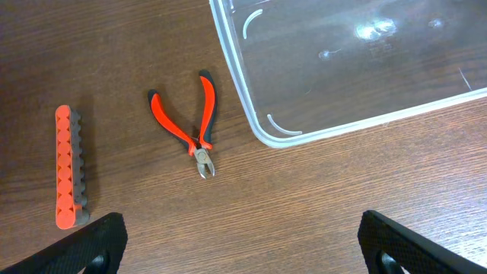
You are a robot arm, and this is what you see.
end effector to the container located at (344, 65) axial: 7.6 inches
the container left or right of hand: Right
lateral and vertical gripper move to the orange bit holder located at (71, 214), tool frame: Left 6.3 inches, down 3.6 inches
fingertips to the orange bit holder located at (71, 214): 8.3 inches
